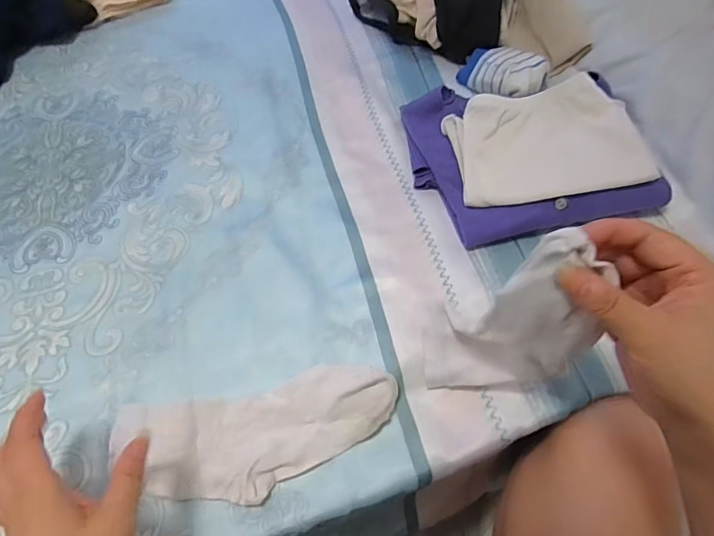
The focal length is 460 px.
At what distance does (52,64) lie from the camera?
0.640 m

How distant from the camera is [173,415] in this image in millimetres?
382

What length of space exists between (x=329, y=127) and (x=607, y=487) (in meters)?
0.469

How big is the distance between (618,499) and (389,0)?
0.658 meters

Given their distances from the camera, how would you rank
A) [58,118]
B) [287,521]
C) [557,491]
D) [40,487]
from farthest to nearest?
[58,118]
[557,491]
[287,521]
[40,487]

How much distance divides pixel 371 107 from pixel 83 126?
36.2cm

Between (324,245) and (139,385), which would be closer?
(139,385)

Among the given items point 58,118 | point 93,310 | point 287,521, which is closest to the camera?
point 287,521

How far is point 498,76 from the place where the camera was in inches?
22.73

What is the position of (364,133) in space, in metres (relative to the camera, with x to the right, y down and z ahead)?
(0.009, -0.165, 0.567)

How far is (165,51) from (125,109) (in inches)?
4.75

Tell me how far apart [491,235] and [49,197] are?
1.596 feet

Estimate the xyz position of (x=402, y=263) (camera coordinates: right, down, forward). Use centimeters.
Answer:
(4.6, -0.4, 46.7)

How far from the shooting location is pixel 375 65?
63.4 centimetres

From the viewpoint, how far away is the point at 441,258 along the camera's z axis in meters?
0.470

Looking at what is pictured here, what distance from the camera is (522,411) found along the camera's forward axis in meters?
0.396

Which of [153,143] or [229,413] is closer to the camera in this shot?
[229,413]

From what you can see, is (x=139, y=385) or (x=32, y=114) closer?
(x=139, y=385)

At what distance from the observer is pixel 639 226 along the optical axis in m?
0.254

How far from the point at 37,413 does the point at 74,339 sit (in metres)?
0.134

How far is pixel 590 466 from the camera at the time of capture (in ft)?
1.264

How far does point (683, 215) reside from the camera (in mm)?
484

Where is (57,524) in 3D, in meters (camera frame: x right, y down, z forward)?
(-0.171, 0.146, 0.264)
